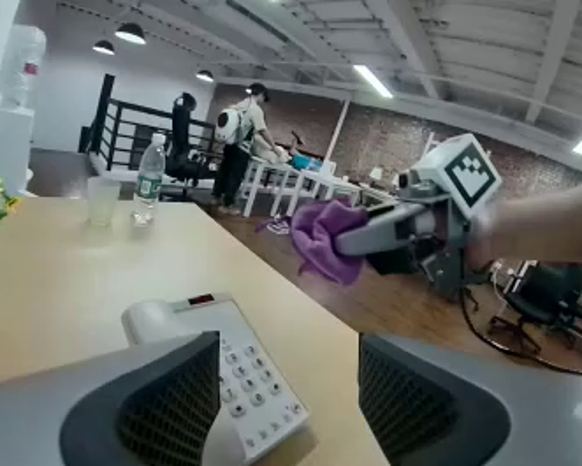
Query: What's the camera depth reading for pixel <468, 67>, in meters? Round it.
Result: 3.0
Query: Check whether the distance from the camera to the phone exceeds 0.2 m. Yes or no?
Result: yes
